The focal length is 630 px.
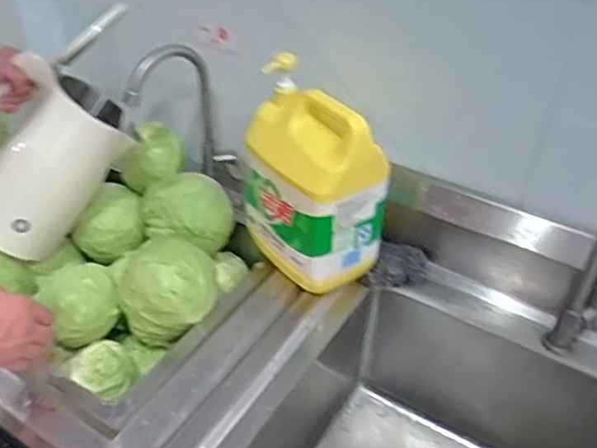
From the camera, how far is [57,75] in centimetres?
89.5

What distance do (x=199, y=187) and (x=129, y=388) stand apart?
0.334 metres

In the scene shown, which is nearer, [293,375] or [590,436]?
[293,375]

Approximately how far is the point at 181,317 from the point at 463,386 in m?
0.461

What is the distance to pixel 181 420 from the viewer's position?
29.82 inches

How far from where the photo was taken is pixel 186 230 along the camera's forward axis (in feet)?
3.286

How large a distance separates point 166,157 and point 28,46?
41.2cm

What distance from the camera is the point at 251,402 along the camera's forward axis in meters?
0.791

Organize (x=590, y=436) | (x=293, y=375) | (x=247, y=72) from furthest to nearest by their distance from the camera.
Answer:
(x=247, y=72) → (x=590, y=436) → (x=293, y=375)

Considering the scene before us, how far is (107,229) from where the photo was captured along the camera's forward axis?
39.76 inches

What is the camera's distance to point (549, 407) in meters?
0.960

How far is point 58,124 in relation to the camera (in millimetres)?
908

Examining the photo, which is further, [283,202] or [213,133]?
[213,133]

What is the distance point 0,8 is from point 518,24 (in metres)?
0.971

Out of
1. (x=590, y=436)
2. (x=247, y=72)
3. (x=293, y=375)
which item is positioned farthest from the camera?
(x=247, y=72)

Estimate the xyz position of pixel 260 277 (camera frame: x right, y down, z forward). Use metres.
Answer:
(-0.059, 0.083, 0.981)

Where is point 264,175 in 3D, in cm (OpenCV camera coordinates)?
(-4.9, -6.9, 89.1)

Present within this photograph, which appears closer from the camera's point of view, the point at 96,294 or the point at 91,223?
the point at 96,294

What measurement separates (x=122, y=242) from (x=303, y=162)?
371 millimetres

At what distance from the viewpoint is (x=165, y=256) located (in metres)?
0.877

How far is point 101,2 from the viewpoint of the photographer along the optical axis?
1151 millimetres

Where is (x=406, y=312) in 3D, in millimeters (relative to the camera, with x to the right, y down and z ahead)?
(166, 136, 984)

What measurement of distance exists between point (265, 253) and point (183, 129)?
13.26 inches
